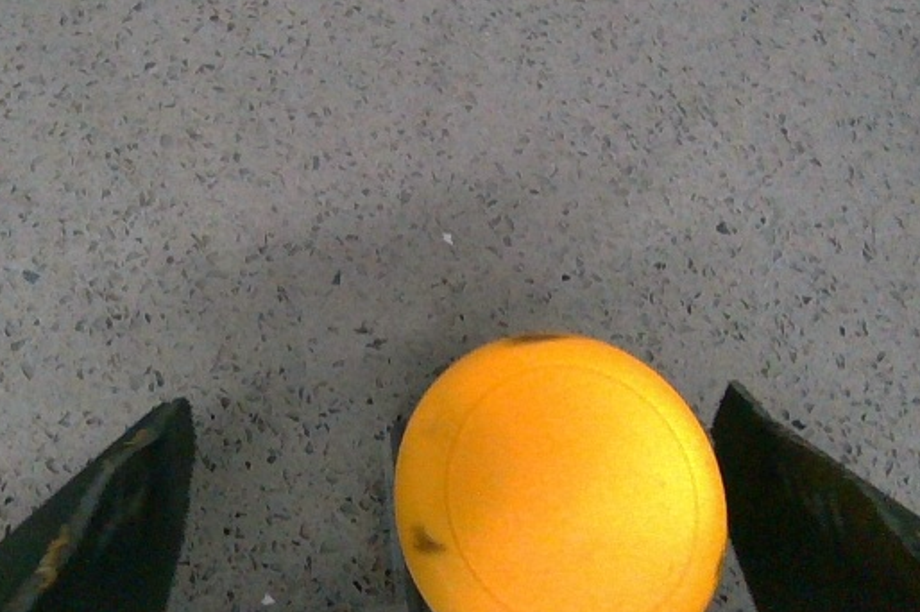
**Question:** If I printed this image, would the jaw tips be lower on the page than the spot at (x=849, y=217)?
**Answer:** Yes.

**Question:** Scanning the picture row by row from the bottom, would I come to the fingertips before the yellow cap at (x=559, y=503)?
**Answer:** No.

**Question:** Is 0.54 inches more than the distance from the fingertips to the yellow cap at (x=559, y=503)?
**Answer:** No.

